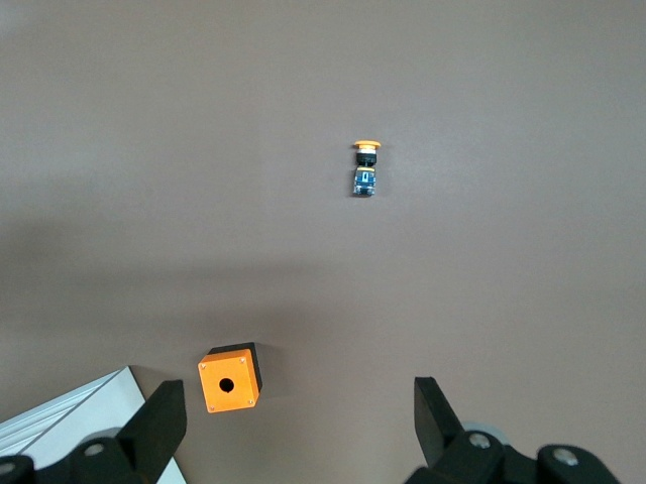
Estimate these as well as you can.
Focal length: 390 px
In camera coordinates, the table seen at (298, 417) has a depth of 638 millimeters.
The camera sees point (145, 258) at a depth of 615 millimeters.
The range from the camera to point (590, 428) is 629 millimeters.
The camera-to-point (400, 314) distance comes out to 616 millimeters.
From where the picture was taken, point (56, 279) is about 620 millimeters away.
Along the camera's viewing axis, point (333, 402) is 634 millimeters out.
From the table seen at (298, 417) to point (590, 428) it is 477 millimeters.
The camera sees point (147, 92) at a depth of 588 millimeters.
